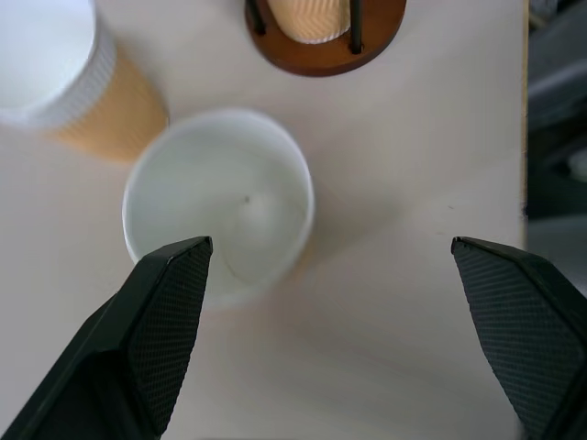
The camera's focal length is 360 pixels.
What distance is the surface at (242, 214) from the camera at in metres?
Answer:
It's roughly 0.21 meters from the lens.
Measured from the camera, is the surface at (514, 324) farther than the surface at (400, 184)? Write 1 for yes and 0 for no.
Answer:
0
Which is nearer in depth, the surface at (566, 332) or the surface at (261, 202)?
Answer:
It looks like the surface at (566, 332) is nearer.
